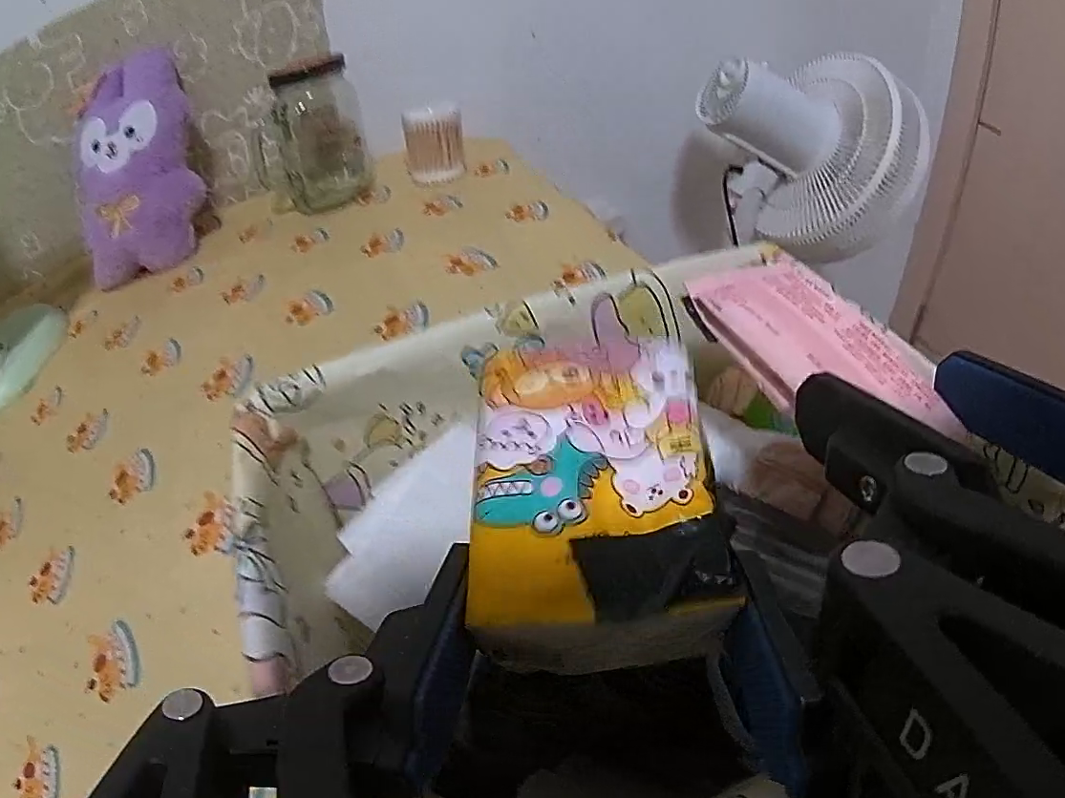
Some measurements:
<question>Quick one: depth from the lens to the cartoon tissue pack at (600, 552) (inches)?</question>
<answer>Approx. 4 in.</answer>
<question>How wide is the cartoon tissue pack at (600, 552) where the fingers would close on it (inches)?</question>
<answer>Approx. 2 in.</answer>
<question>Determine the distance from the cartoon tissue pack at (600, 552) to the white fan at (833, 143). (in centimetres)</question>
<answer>Approx. 67 cm.</answer>
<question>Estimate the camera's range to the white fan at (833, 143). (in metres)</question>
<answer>Approx. 0.61 m.</answer>
